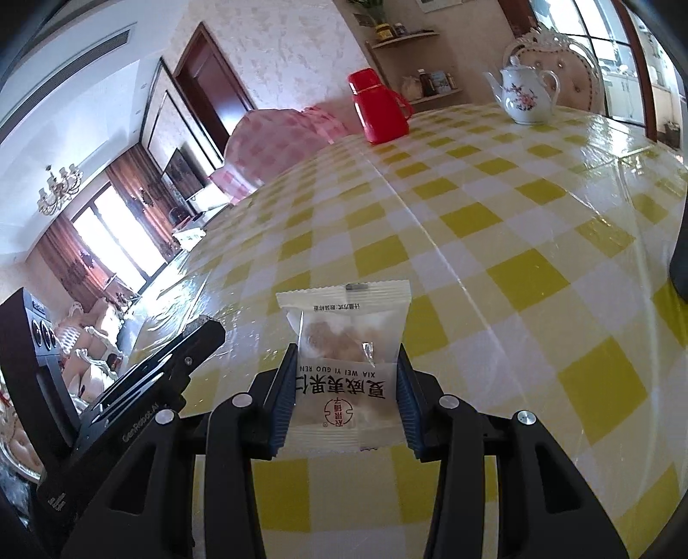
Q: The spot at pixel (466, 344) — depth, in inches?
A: 6.7 in
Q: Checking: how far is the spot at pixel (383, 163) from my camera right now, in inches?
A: 21.3 in
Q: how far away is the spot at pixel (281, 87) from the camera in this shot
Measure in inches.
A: 52.6 in
